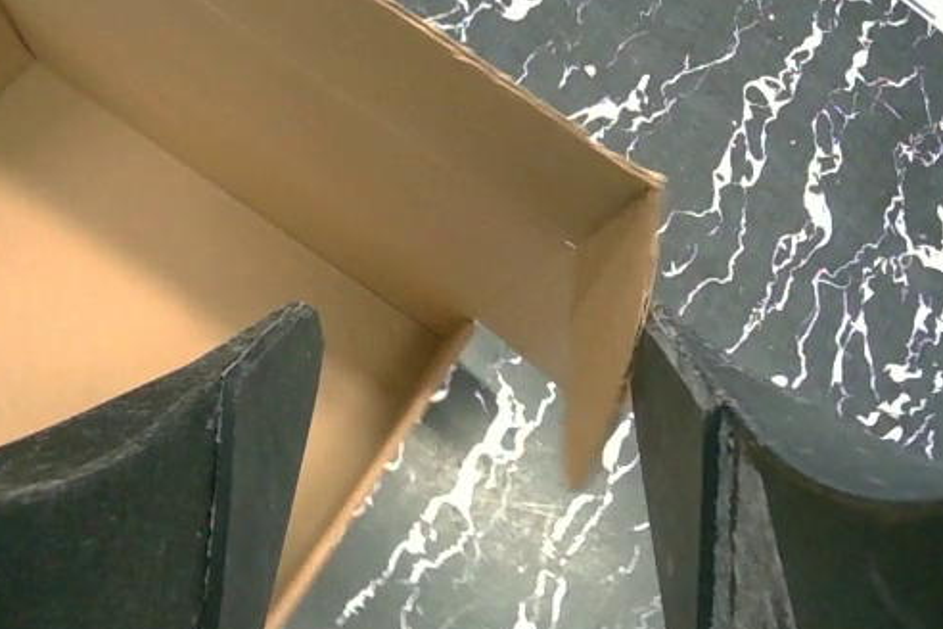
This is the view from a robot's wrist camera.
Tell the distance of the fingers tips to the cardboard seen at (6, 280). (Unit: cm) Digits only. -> 32.3
